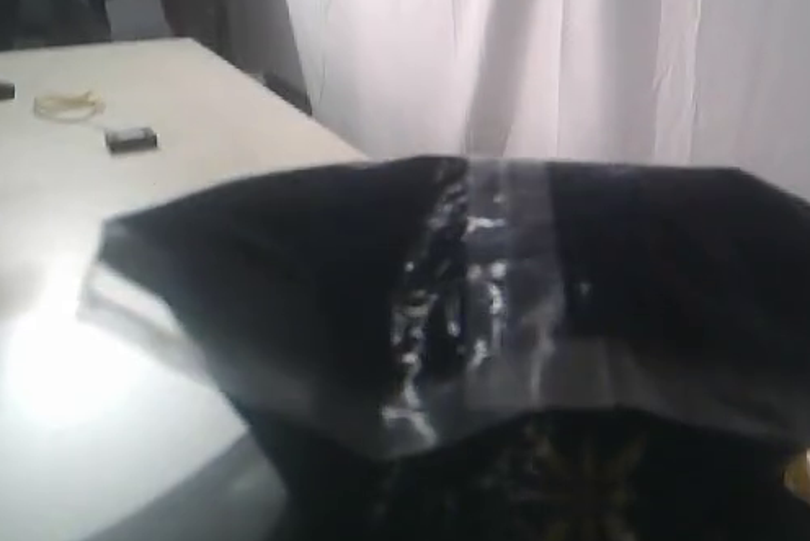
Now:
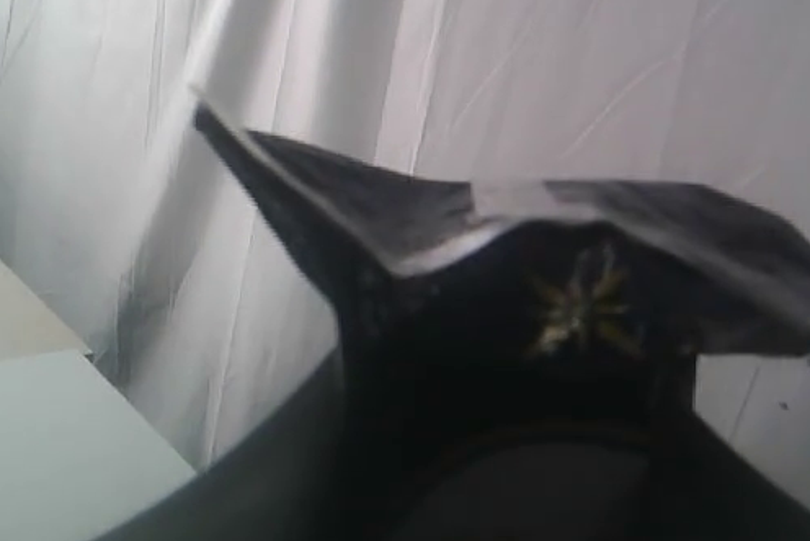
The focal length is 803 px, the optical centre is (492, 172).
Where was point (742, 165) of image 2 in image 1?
out of view
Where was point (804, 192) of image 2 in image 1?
out of view
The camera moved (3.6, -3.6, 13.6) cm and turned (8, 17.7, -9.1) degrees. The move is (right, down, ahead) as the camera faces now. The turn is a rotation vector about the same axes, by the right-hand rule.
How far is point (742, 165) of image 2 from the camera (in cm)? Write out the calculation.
Match in image 1: out of view, so can't triangulate
Depth by eye: about 56.8 cm
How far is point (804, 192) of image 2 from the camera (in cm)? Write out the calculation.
Match in image 1: out of view, so can't triangulate
Depth by eye: about 54.9 cm
